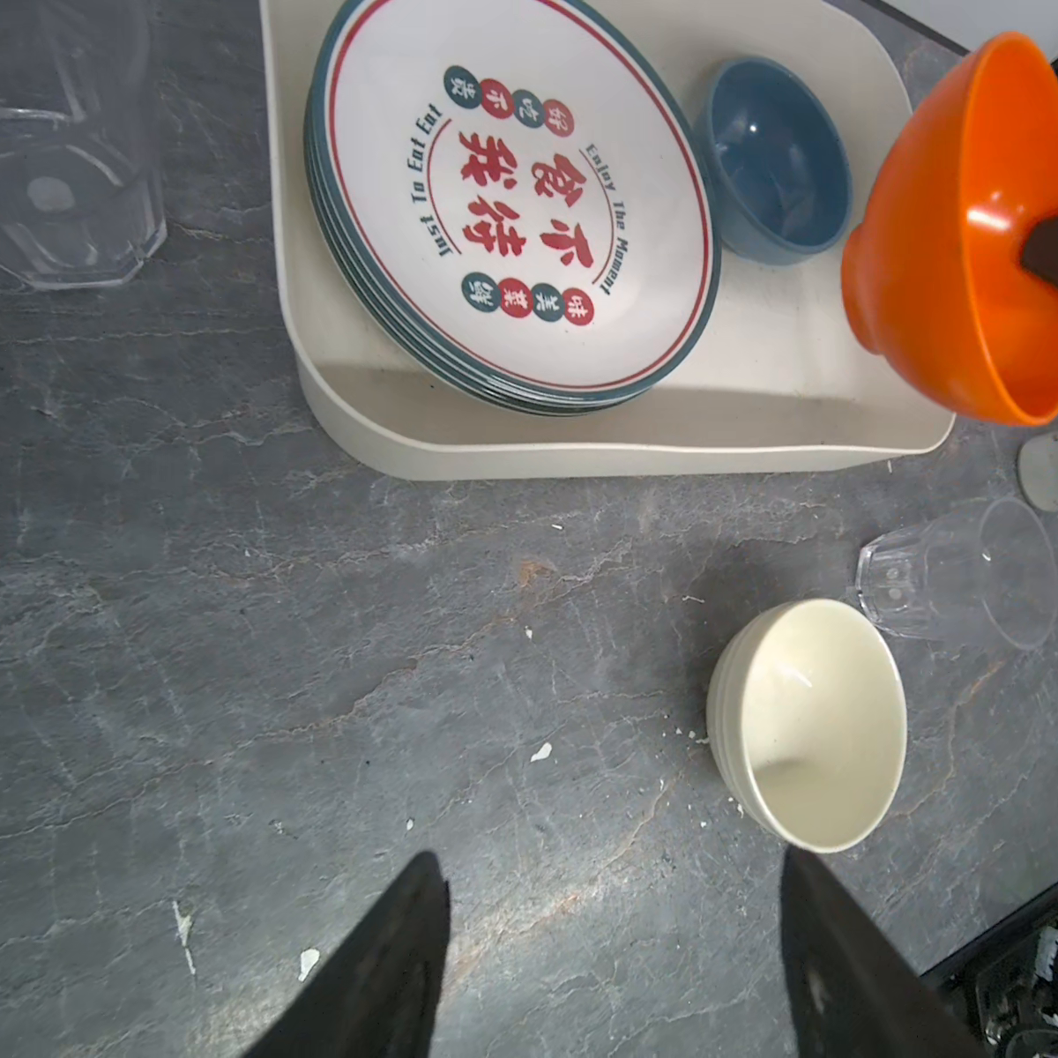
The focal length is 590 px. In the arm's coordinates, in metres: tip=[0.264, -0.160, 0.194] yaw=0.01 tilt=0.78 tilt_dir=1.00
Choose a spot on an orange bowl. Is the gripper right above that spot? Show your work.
Orange bowl: at (972, 328)
Going straight down, the gripper lands at: (401, 734)
Error right in the picture ≈ 0.121 m
Error up in the picture ≈ 0.120 m
Picture right, in the arm's axes = (cos(yaw), sin(yaw)) = (cos(0.01), sin(0.01)) = (1.000, 0.010)
Picture up, in the arm's axes = (-sin(yaw), cos(yaw)) = (-0.010, 1.000)
Move = error right * picture right + error up * picture up = 0.121 * (1.000, 0.010) + 0.120 * (-0.010, 1.000) = (0.120, 0.121) m
Target = tip + move = (0.264, -0.160) + (0.120, 0.121) = (0.384, -0.039) m
Length of the move = sqrt(0.120^2 + 0.121^2) = 0.170 m
Lined up (within 0.02 m)? 0.170 >= 0.02, so no
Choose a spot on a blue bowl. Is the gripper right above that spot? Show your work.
Blue bowl: at (767, 134)
Going straight down, the gripper lands at: (401, 734)
Error right in the picture ≈ 0.208 m
Error up in the picture ≈ 0.347 m
Picture right, in the arm's axes = (cos(yaw), sin(yaw)) = (cos(0.01), sin(0.01)) = (1.000, 0.010)
Picture up, in the arm's axes = (-sin(yaw), cos(yaw)) = (-0.010, 1.000)
Move = error right * picture right + error up * picture up = 0.208 * (1.000, 0.010) + 0.347 * (-0.010, 1.000) = (0.205, 0.349) m
Target = tip + move = (0.264, -0.160) + (0.205, 0.349) = (0.469, 0.189) m
Length of the move = sqrt(0.205^2 + 0.349^2) = 0.405 m
Lined up (within 0.02 m)? 0.405 >= 0.02, so no
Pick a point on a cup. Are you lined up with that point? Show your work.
Cup: at (808, 696)
Going straight down, the gripper lands at: (401, 734)
Error right in the picture ≈ 0.223 m
Error up in the picture ≈ 0.008 m
Picture right, in the arm's axes = (cos(yaw), sin(yaw)) = (cos(0.01), sin(0.01)) = (1.000, 0.010)
Picture up, in the arm's axes = (-sin(yaw), cos(yaw)) = (-0.010, 1.000)
Move = error right * picture right + error up * picture up = 0.223 * (1.000, 0.010) + 0.008 * (-0.010, 1.000) = (0.223, 0.010) m
Target = tip + move = (0.264, -0.160) + (0.223, 0.010) = (0.487, -0.150) m
Length of the move = sqrt(0.223^2 + 0.010^2) = 0.223 m
Lined up (within 0.02 m)? 0.223 >= 0.02, so no
